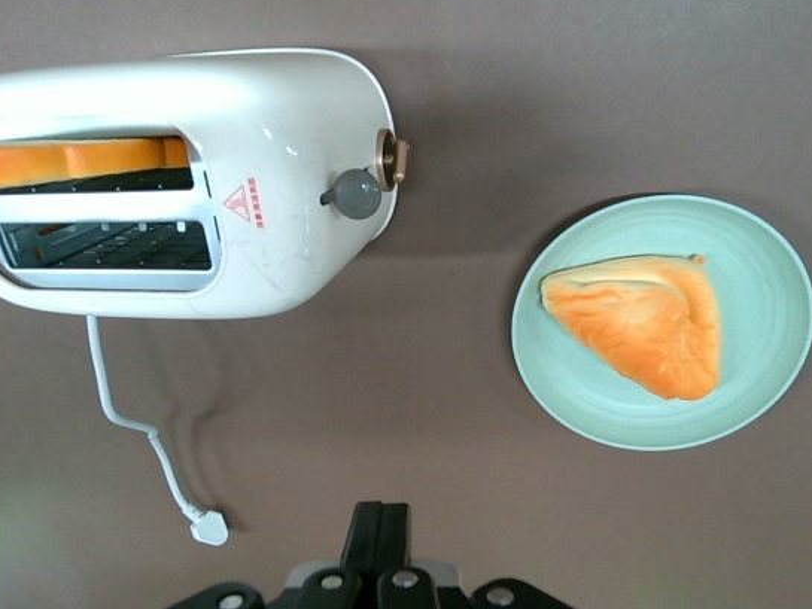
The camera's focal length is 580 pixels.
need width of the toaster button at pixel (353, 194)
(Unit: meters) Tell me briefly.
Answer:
The true width of the toaster button at pixel (353, 194) is 0.024 meters.
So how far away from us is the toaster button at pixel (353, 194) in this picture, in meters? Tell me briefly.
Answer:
The camera sees the toaster button at pixel (353, 194) at a depth of 0.274 meters.
